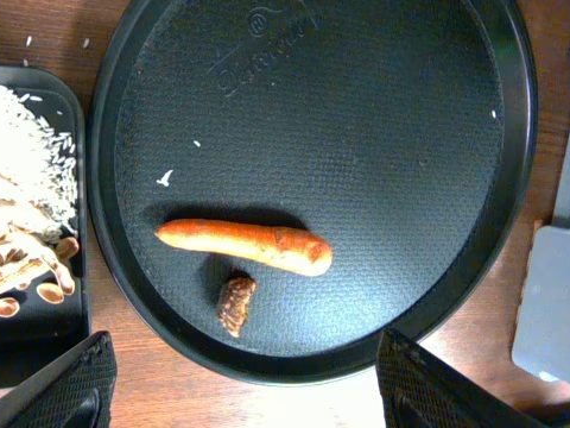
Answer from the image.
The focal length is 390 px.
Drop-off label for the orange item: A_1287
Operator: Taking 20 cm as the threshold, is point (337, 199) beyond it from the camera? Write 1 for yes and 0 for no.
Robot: 1
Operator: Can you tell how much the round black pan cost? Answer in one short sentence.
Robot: No, I can't tell its price from the photo.
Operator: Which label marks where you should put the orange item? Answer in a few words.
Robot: Label A_1287
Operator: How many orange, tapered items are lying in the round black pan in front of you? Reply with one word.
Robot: One
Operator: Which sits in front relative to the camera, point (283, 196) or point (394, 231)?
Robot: point (283, 196)
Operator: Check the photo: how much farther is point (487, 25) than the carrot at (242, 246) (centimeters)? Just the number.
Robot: 5.3
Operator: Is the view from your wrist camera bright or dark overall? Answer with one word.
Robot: Bright
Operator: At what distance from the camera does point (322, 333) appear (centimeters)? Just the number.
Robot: 34.1
